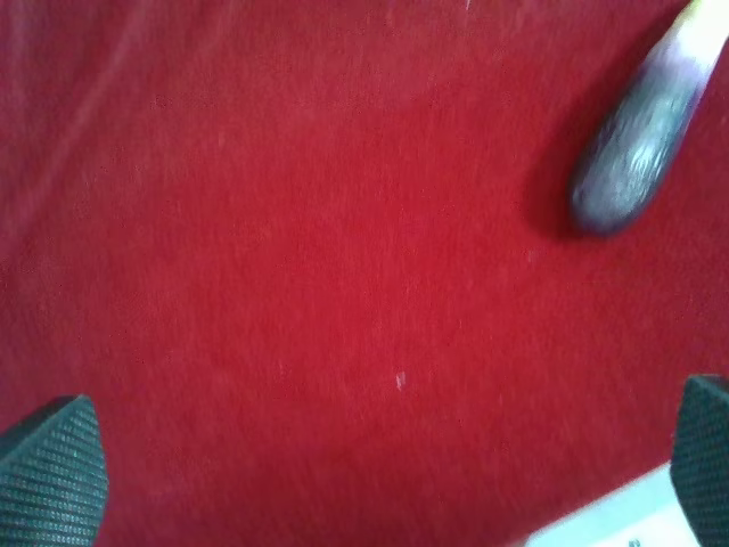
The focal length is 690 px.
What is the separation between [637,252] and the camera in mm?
385

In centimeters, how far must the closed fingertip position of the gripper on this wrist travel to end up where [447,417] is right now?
26.6

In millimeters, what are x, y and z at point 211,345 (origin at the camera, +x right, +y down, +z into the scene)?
(-85, 38, 377)

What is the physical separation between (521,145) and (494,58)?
50 millimetres

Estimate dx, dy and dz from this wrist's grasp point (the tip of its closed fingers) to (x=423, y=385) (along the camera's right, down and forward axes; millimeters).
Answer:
(26, 32, 259)

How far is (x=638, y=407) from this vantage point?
38.2cm

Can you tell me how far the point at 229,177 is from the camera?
38.0 centimetres

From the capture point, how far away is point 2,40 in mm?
379

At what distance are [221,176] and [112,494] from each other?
0.179m

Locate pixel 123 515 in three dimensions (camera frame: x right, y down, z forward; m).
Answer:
(-0.129, 0.127, 0.372)

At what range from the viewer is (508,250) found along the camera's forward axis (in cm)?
38.3

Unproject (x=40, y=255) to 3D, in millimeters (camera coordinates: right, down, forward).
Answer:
(-175, -10, 376)

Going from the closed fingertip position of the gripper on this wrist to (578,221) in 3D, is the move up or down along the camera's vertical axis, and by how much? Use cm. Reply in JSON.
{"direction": "up", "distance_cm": 5.5}

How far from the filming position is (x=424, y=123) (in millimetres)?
385

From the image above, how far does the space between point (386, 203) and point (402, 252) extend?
28 mm

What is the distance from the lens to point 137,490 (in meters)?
0.372

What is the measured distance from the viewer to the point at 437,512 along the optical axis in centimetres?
37.7

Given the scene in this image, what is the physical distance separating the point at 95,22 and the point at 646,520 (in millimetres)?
403

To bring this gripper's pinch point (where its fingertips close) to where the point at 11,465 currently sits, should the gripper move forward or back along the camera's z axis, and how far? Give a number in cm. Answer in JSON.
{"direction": "back", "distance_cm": 2.7}

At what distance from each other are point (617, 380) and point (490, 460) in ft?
0.271

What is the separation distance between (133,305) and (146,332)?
0.051ft

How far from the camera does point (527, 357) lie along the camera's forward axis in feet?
1.251
